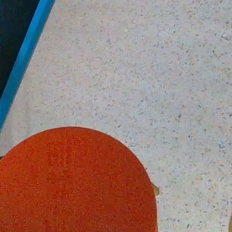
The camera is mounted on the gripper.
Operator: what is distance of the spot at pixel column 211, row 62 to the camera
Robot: About 15.8 in
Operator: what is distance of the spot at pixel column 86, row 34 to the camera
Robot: About 22.8 in
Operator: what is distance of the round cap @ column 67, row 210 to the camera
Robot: About 3.4 in
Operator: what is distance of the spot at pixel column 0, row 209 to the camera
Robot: About 3.5 in
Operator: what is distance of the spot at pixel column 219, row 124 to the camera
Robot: About 14.7 in
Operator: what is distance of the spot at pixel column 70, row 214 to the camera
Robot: About 3.4 in
